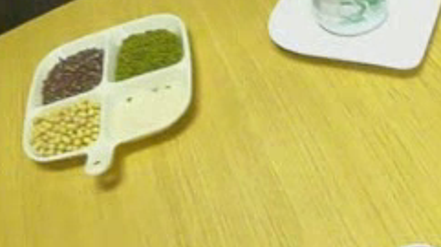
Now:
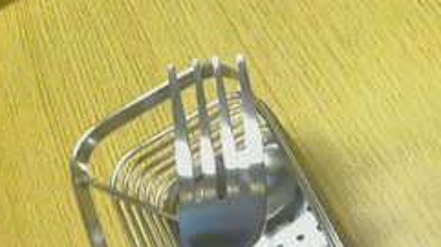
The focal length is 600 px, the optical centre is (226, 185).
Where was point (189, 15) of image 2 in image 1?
[334, 193]
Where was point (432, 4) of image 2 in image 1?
out of view
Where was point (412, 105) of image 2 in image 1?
out of view
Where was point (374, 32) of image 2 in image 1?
out of view
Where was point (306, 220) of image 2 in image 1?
out of view
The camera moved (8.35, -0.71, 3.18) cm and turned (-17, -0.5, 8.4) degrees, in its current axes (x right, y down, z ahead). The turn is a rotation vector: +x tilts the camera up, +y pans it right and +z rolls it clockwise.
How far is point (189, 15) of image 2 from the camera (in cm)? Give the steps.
In image 1: (334, 193)
Lens distortion: too large to triangulate
Estimated depth ≈ 32.5 cm
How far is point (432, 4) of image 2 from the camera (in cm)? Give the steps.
In image 1: out of view, so can't triangulate
Estimated depth ≈ 27.1 cm
